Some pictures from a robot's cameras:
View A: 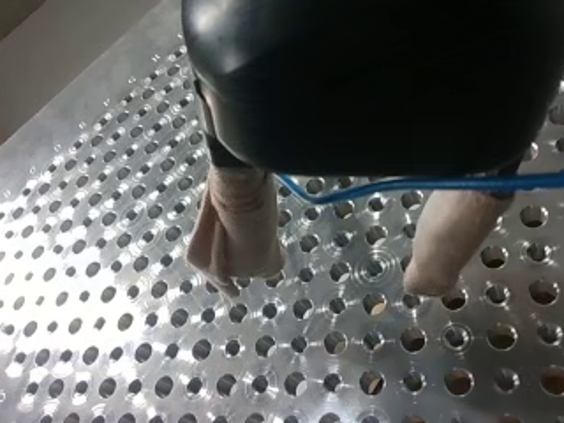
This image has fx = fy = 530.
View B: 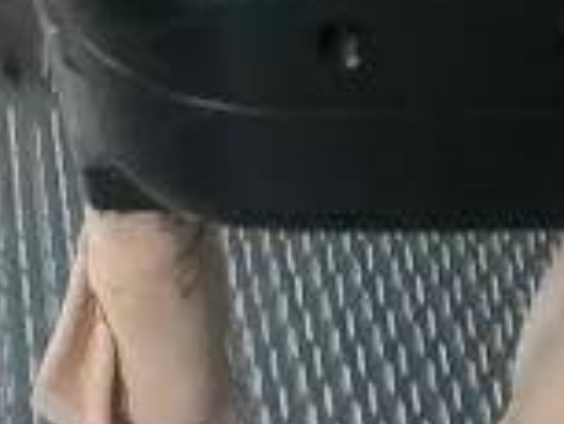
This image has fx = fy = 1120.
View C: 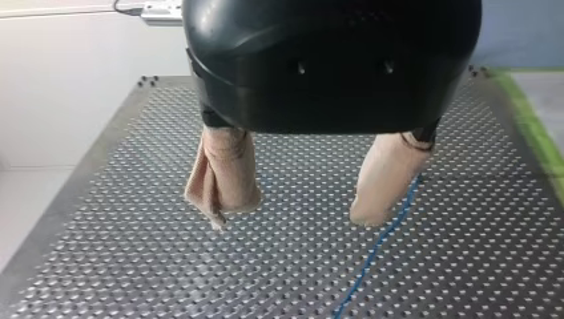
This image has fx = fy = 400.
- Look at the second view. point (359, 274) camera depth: 20.4 in
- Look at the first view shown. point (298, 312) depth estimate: 8.1 in
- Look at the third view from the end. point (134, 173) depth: 11.4 in
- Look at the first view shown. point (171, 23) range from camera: 13.9 in
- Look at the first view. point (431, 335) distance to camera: 6.9 in
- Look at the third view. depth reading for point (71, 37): 56.4 in
